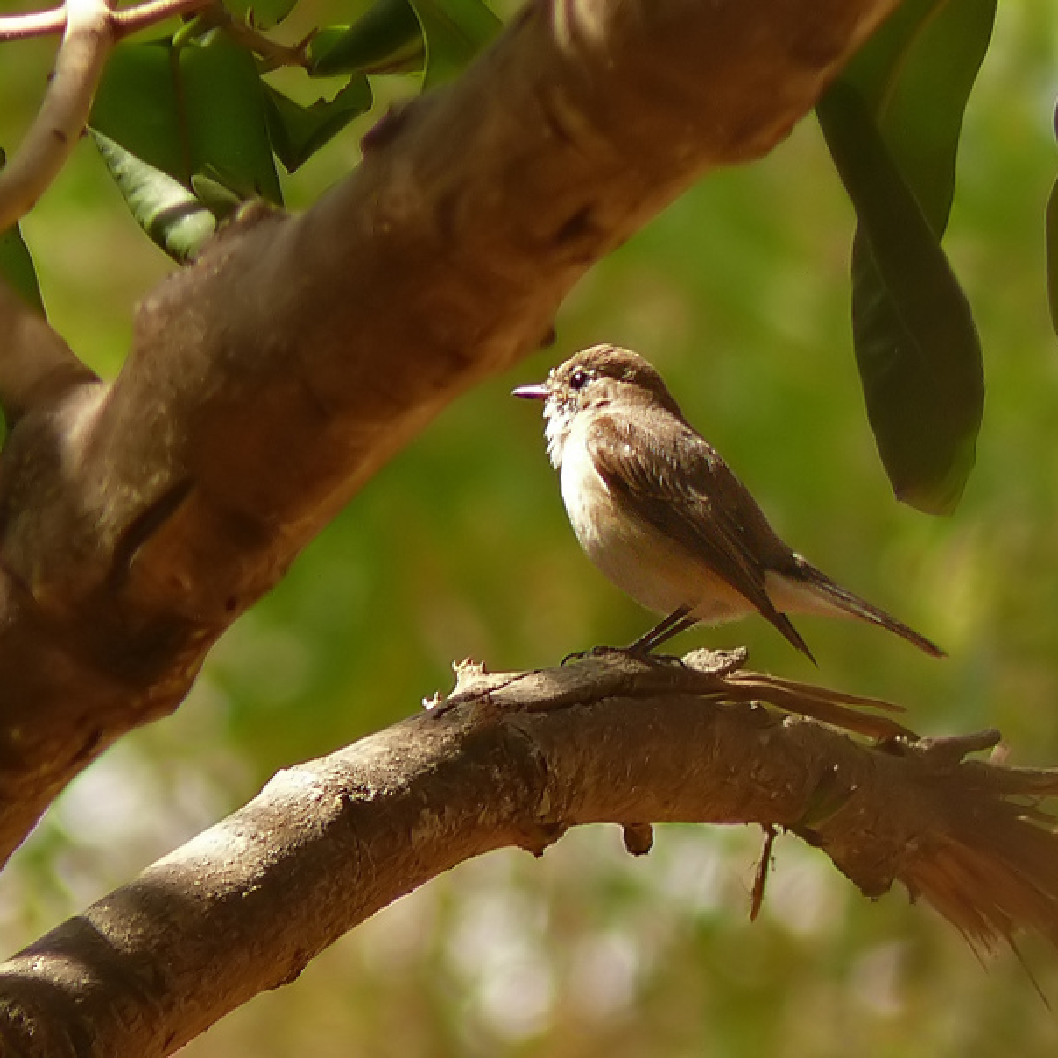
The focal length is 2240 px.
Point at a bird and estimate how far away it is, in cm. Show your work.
Location: (673, 507)
Edge pixels: (540, 384), (943, 654)
Span in the image = √((943 − 540)² + (654 − 384)²) = 485 px
Real span ≈ 11.7 cm
Depth = focal length × real span / span in the image = 2240 × 11.7 / 485 = 54.0 cm
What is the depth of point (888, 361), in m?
0.374
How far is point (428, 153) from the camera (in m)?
0.281
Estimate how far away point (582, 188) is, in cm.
27.9
